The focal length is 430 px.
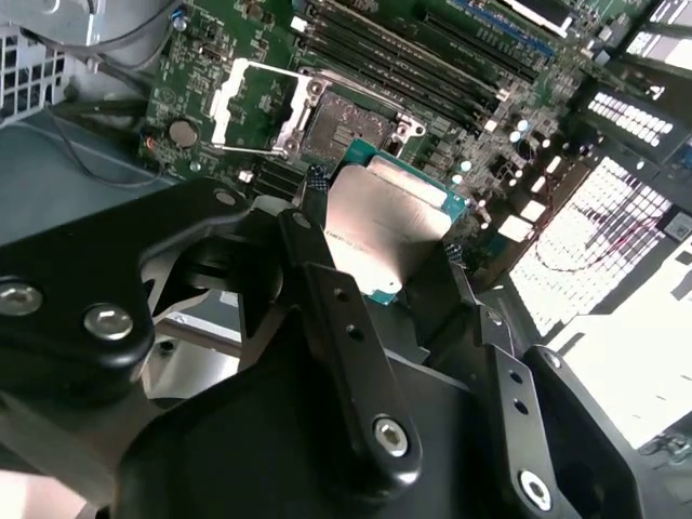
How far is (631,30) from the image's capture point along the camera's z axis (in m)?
0.28

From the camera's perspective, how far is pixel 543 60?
0.30 metres

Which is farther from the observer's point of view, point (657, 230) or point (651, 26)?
point (651, 26)

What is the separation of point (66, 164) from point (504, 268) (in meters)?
0.34

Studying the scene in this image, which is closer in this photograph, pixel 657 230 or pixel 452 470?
pixel 452 470

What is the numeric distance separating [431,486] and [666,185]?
249mm

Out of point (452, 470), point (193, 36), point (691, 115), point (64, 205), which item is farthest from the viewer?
point (193, 36)

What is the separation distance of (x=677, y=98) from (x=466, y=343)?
0.22 metres

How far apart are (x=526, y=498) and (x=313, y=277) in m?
0.05

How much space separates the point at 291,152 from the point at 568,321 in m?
0.23

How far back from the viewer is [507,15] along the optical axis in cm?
27.2

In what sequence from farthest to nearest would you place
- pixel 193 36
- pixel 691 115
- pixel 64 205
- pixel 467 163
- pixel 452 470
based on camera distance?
pixel 467 163 > pixel 193 36 > pixel 64 205 > pixel 691 115 > pixel 452 470

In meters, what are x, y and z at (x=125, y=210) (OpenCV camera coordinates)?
(-0.044, -0.009, 0.085)

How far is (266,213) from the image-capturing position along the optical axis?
11.6 cm

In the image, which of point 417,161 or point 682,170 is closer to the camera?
point 682,170

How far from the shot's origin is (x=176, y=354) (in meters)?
0.42

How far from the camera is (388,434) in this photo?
0.06 metres

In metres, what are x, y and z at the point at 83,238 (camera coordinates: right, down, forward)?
(-0.046, -0.003, 0.075)

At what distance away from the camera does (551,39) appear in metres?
0.23

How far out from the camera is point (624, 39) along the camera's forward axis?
28.8 centimetres

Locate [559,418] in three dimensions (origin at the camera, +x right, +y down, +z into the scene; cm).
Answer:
(5.0, 3.7, 9.9)

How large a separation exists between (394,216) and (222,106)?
0.18 meters

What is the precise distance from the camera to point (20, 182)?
268mm
